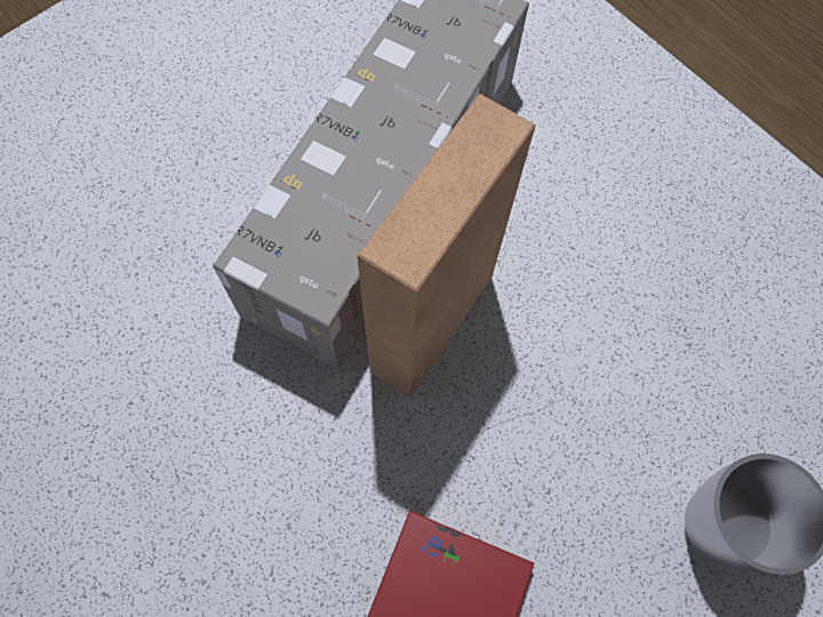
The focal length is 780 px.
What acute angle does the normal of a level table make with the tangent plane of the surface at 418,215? 90°
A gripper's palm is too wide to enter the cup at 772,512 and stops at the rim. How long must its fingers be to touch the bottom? 4 cm
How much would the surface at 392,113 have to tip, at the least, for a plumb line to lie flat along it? 90°
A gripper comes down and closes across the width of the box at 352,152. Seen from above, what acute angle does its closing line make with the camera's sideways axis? 26°
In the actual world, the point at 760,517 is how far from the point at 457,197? 23 cm
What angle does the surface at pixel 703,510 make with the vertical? 3°
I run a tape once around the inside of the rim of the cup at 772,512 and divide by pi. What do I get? 5 cm
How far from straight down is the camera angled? 21°
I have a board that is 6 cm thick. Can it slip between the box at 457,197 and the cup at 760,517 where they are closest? yes
